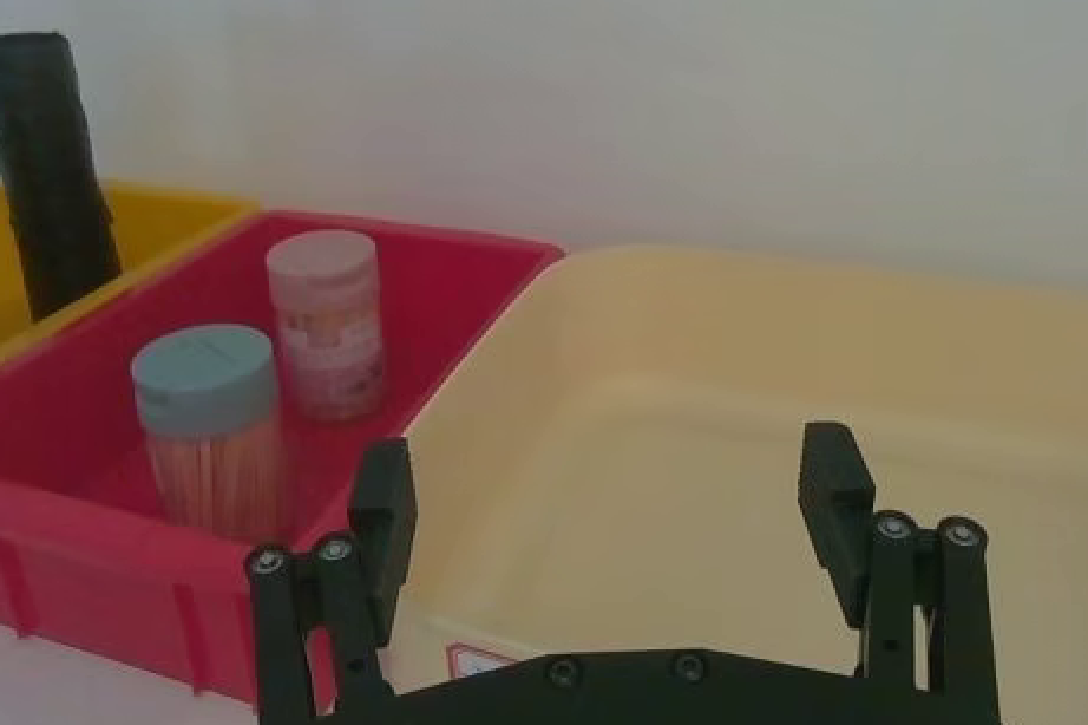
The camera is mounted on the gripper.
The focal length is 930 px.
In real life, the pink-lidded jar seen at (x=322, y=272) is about 0.086 m long.
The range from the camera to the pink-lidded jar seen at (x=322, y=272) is 0.405 m.
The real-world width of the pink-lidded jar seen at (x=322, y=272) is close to 0.045 m.
